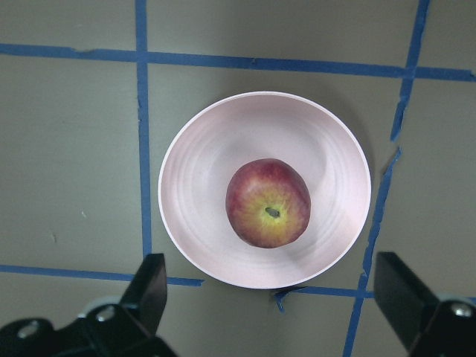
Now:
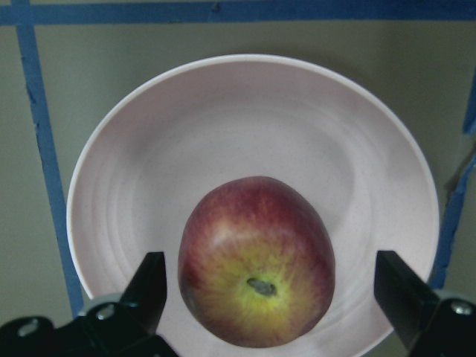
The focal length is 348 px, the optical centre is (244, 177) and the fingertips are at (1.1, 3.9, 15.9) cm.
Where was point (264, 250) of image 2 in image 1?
[275, 192]
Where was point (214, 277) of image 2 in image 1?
[249, 205]
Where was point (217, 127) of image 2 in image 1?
[249, 129]
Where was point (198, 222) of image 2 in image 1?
[239, 178]
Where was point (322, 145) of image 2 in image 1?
[309, 142]
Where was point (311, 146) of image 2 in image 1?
[302, 143]
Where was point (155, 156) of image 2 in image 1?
[210, 143]
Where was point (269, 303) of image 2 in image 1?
[275, 221]
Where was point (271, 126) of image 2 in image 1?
[280, 130]
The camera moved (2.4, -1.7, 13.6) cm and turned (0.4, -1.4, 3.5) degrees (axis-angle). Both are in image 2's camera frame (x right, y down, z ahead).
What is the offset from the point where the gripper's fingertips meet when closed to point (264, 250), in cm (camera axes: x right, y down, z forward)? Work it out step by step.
Same point in image 1: (275, 192)
Lens distortion: small
With the camera's turn undone = (275, 192) rotated by (-0.4, 1.4, -3.5) degrees = (285, 192)
Shift in y = 192 - 250 = -58 px
Pixels from centre = 192 - 177 = 15 px
Depth = (focal length * move down - pixels from centre * move ahead) / shift = (348 * (-1.7) - 15 * 13.6) / (-58) = (-591.6 - 204) / (-58) = -795.6 / (-58) = 13.7 cm
Right of the camera = (x - centre x) * depth / focal length = (264 - 244) * 13.7 / 348 = 0.8 cm
Down from the camera = (y - centre y) * depth / focal length = (250 - 177) * 13.7 / 348 = 2.9 cm
Offset = (right, down, depth) - fingertips = (0.8, 2.9, 13.7) - (1.1, 3.9, 15.9) = (-0.3, -1.0, -2.2) cm
Would closing now pinch that exact spot? maybe
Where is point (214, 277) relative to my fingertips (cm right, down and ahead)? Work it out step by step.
Same point in image 1: (249, 205)
Lens distortion: small
With the camera's turn undone = (249, 205) rotated by (-0.4, 1.4, -3.5) degrees = (259, 207)
Shift in y = 207 - 277 = -70 px
Pixels from centre = 207 - 177 = 30 px
Depth = (focal length * move down - pixels from centre * move ahead) / shift = (348 * (-1.7) - 30 * 13.6) / (-70) = (-591.6 - 408) / (-70) = -999.6 / (-70) = 14.3 cm
Right of the camera = (x - centre x) * depth / focal length = (214 - 244) * 14.3 / 348 = -1.2 cm
Down from the camera = (y - centre y) * depth / focal length = (277 - 177) * 14.3 / 348 = 4.1 cm
Offset = (right, down, depth) - fingertips = (-1.2, 4.1, 14.3) - (1.1, 3.9, 15.9) = (-2.3, 0.2, -1.6) cm
Would closing now pinch that exact spot? maybe
